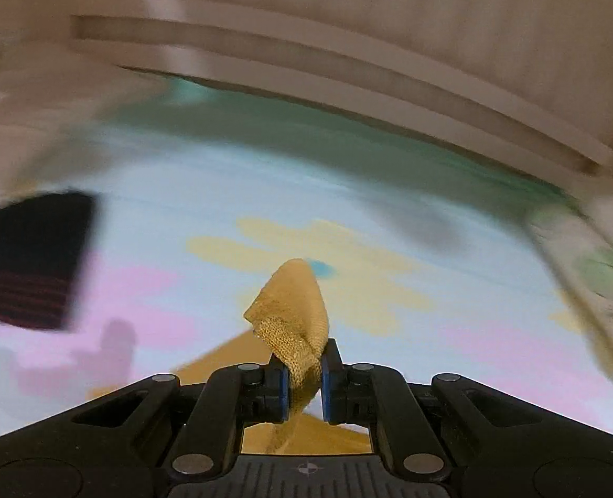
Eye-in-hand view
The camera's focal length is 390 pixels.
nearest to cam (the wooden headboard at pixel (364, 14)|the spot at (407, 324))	spot at (407, 324)
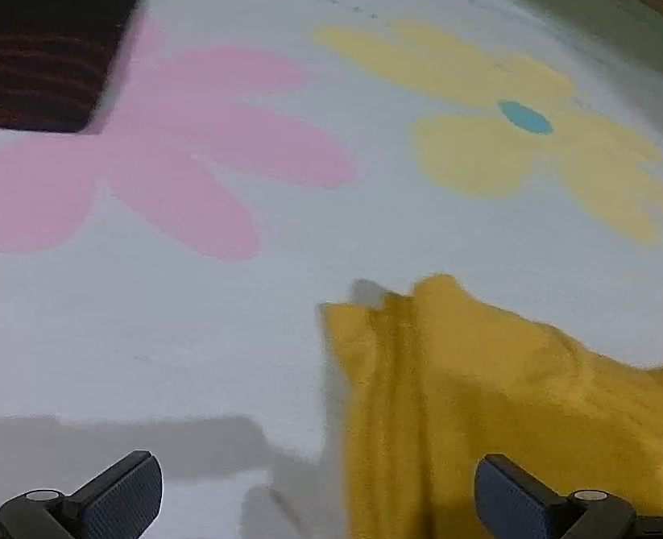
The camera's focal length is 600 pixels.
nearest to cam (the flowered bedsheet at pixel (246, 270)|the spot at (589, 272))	flowered bedsheet at pixel (246, 270)
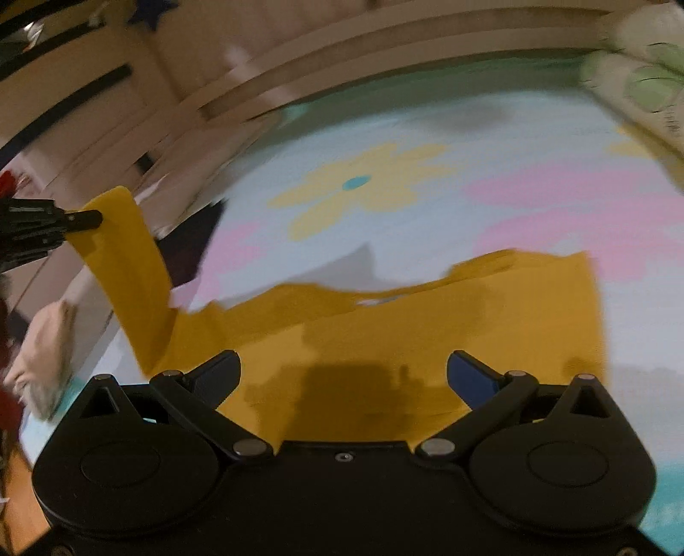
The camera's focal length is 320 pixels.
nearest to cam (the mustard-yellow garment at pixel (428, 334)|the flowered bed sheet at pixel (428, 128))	mustard-yellow garment
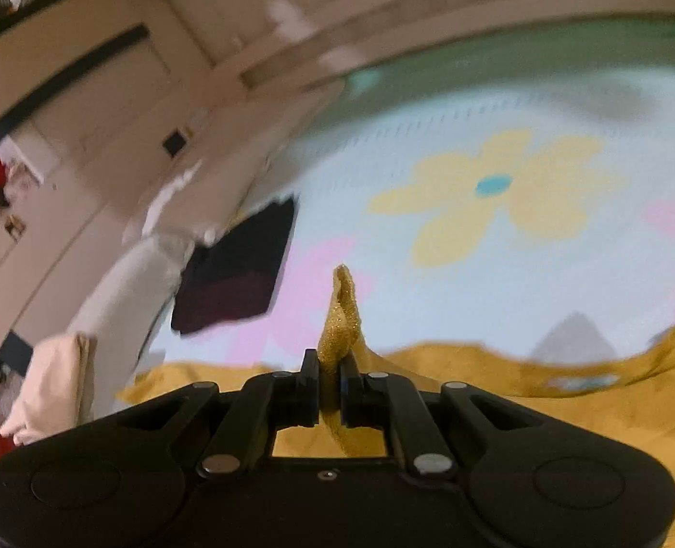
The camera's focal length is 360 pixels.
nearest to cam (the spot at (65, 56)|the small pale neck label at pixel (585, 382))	small pale neck label at pixel (585, 382)
